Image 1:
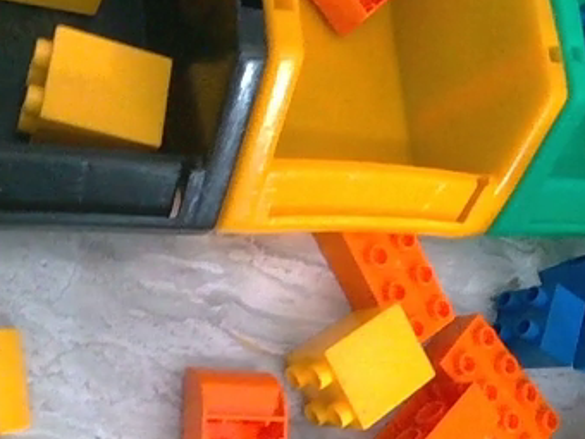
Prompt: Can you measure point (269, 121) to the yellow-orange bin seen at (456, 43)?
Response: about 12.1 cm

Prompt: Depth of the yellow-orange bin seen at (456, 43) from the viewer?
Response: about 29.0 cm

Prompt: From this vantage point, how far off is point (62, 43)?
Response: about 21.1 cm

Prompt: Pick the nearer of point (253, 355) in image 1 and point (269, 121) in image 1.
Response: point (269, 121) in image 1

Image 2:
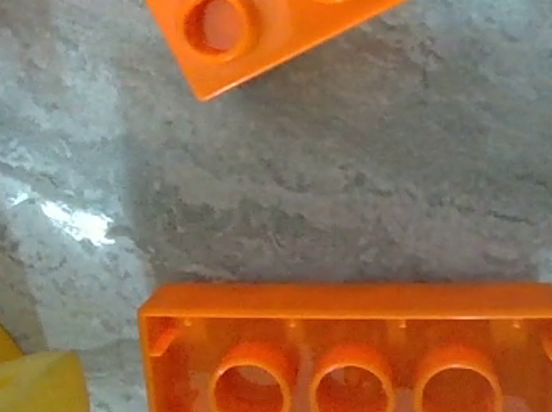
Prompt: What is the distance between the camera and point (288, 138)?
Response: about 10.0 cm

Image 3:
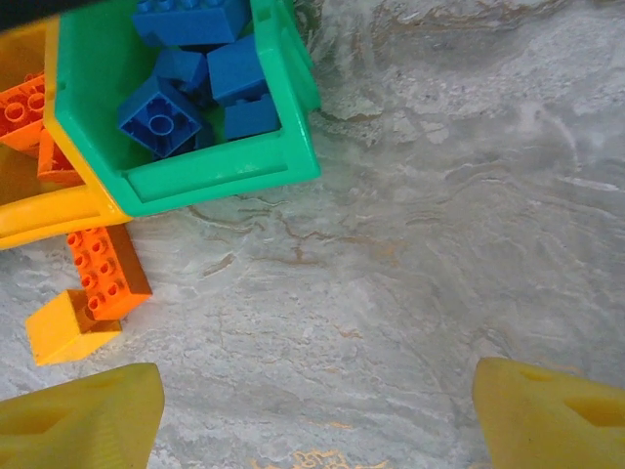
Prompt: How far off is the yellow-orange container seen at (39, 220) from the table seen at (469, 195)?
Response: about 25.2 cm

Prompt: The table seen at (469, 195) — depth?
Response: about 19.7 cm

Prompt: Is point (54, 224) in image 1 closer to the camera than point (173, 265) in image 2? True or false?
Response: false

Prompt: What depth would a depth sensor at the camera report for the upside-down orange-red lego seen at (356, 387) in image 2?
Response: about 10.1 cm

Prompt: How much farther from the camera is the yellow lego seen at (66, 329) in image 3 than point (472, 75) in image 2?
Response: 13.4 cm

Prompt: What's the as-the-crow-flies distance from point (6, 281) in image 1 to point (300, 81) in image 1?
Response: about 14.6 cm

